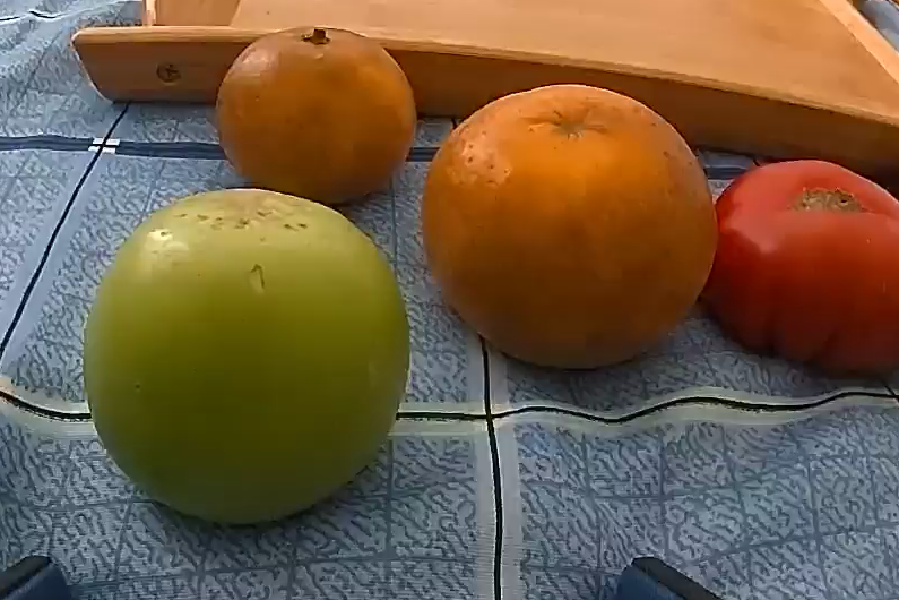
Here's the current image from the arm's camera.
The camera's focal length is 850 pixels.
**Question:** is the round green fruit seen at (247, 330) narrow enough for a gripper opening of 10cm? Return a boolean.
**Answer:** true

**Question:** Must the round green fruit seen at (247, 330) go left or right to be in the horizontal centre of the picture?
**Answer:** right

